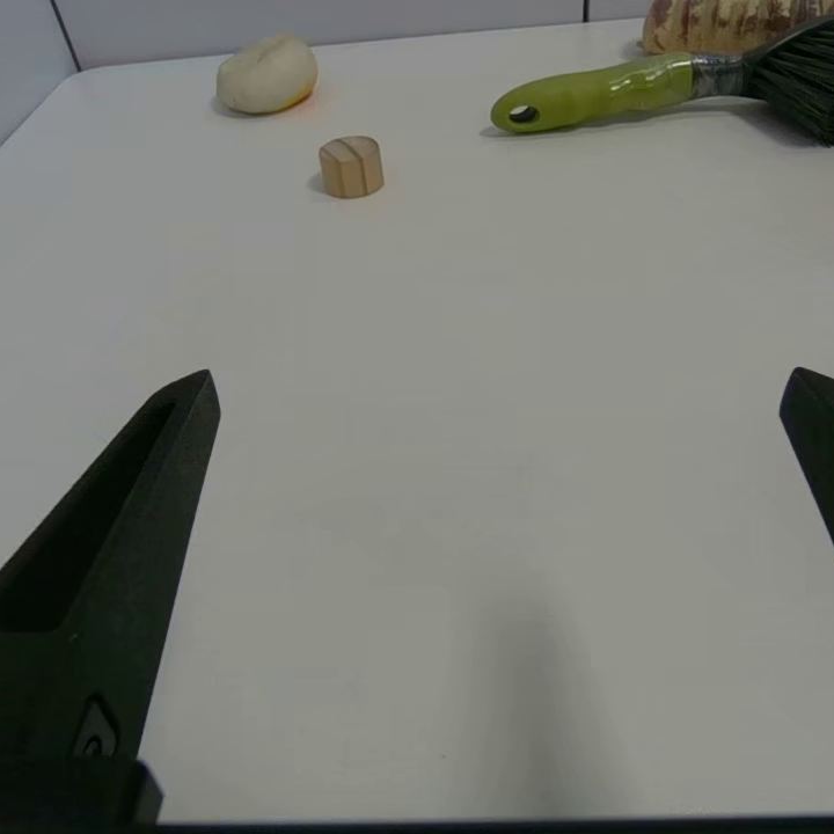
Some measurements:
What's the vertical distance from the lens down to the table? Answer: It's 18.0 cm up.
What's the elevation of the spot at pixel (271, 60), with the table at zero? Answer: Its height is 3.4 cm.
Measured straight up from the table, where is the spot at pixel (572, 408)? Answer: It's 0.0 cm up.
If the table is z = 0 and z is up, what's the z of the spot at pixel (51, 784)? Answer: Its height is 12.3 cm.
